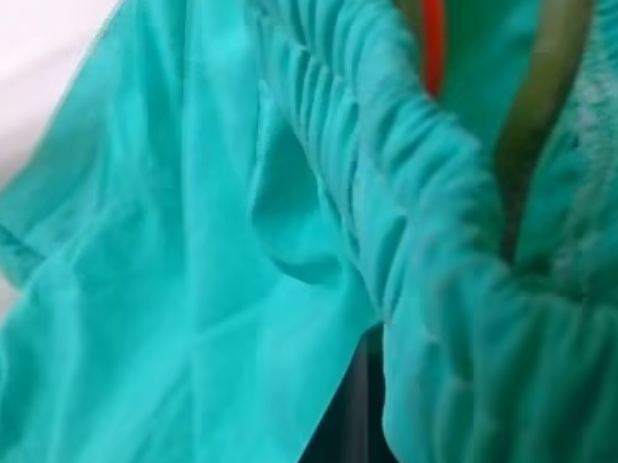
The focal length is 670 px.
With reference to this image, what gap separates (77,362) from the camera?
0.230 metres

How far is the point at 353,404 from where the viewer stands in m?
0.067

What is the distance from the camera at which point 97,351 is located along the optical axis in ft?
0.751

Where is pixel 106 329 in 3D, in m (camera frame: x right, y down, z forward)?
(-0.068, 0.034, 0.230)

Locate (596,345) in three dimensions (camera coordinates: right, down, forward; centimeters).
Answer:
(2.9, 1.1, 6.4)

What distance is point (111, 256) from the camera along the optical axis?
23.7 cm

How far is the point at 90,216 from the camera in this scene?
0.248 metres

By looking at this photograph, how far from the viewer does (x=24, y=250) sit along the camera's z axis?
26.8 centimetres

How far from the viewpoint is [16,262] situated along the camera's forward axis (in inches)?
10.56

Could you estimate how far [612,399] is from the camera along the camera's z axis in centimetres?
6.5

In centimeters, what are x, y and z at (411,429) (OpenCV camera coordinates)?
(1.0, 2.0, 6.6)

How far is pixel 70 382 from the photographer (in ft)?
0.751
